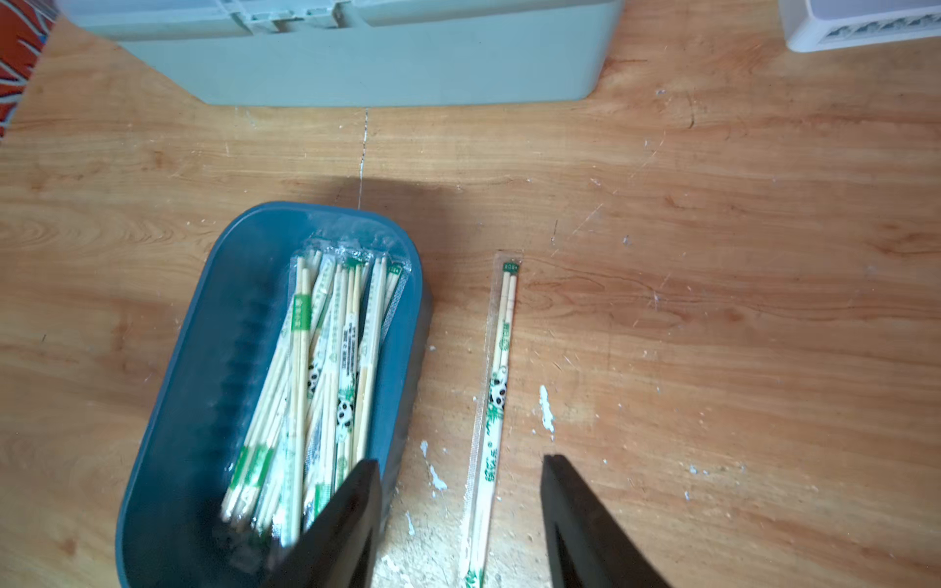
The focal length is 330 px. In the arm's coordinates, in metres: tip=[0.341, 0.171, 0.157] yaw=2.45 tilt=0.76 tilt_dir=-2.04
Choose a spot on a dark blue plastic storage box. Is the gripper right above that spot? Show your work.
Dark blue plastic storage box: pixel (168, 407)
Going straight down, the gripper lands at: (506, 423)
Gap right in the picture ≈ -0.224 m
Gap up in the picture ≈ 0.009 m
Picture right, in the arm's axes = (cos(yaw), sin(yaw)) = (cos(2.45), sin(2.45)) = (-0.770, 0.638)
Picture up, in the arm's axes = (-sin(yaw), cos(yaw)) = (-0.638, -0.770)
Move = gap right * picture right + gap up * picture up = -0.224 * (-0.770, 0.638) + 0.009 * (-0.638, -0.770) = (0.167, -0.150) m
Target = tip + move = (0.341, 0.171) + (0.167, -0.150) = (0.508, 0.021) m
Distance to move = sqrt(0.167^2 + (-0.150)^2) = 0.224 m
Lined up (within 0.02 m)? 0.224 >= 0.02, so no
